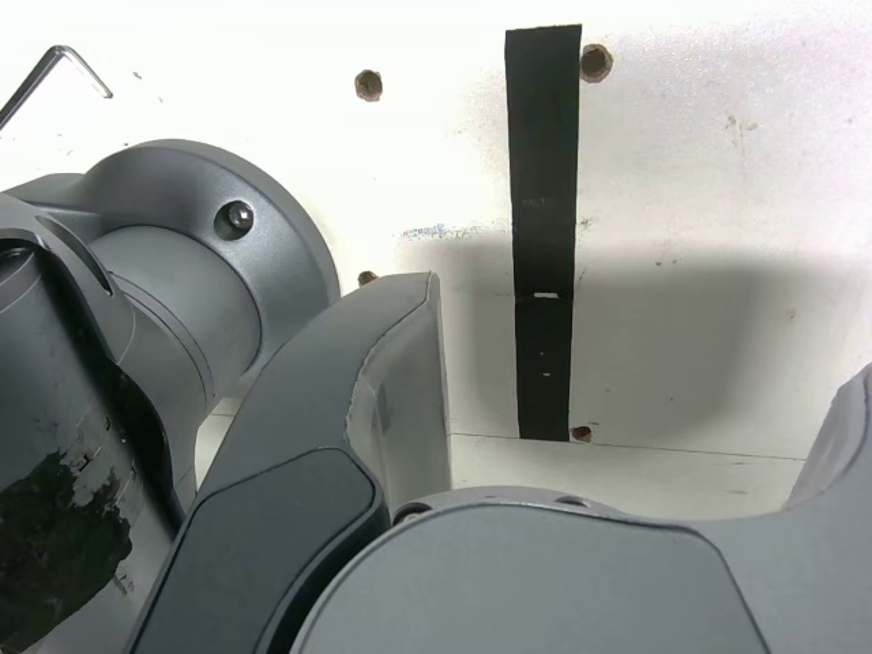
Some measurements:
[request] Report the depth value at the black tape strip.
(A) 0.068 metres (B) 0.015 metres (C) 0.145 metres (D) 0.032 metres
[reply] (C) 0.145 metres
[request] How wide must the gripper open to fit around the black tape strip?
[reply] 0.019 metres
